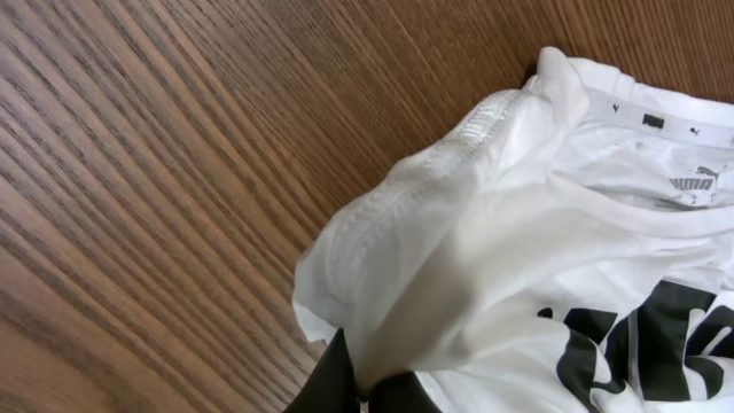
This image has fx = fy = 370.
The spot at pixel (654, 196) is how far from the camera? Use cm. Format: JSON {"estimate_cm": 17.7}
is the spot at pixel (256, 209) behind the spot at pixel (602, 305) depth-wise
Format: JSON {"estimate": false}
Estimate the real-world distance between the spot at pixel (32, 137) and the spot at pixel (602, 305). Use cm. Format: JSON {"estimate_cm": 24.2}
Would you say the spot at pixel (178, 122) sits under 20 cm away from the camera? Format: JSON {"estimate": true}
